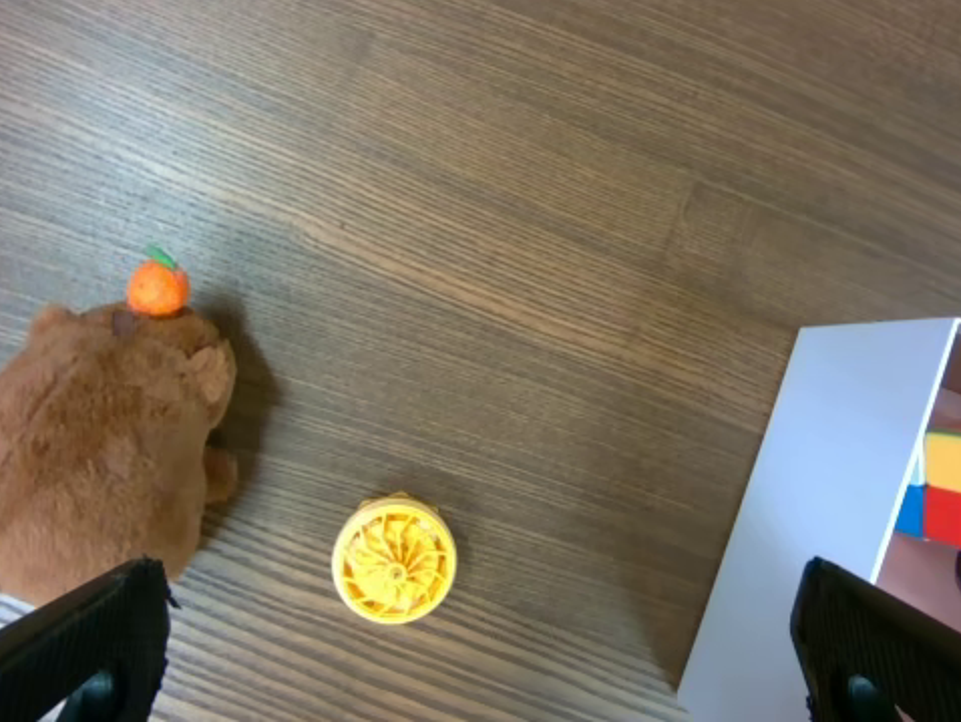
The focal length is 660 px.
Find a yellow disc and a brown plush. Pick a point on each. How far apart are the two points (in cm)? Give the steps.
Yellow disc: pixel (393, 550), depth ≈ 26.8 cm
Brown plush: pixel (79, 471), depth ≈ 19.8 cm
Gap across the image ≈ 9.7 cm
Depth gap = 26.8 - 19.8 = 7.0 cm
Straight-line distance = √(gap across the image² + depth gap²) = √(9.7² + 7.0²) = 12.0 cm
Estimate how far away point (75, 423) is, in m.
0.200
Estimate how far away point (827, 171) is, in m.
0.323
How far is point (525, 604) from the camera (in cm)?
30.2
